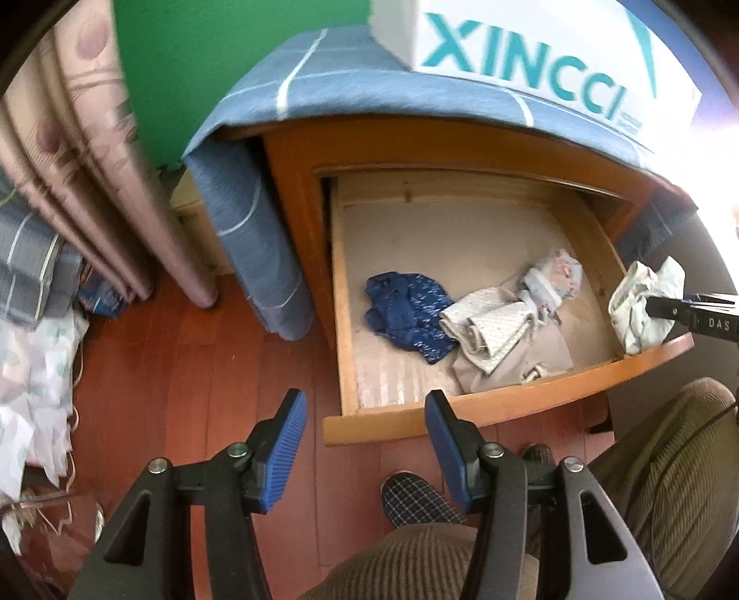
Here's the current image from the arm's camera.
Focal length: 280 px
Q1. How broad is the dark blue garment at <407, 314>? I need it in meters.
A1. Something like 0.073 m.

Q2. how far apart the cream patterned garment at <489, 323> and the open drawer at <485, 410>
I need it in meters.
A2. They're about 0.120 m apart.

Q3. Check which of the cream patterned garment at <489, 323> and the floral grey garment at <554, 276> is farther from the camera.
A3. The floral grey garment sits farther back.

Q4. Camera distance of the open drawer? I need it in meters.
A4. The depth is 0.135 m.

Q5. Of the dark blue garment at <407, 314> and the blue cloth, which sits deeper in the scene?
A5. I'd go with the dark blue garment.

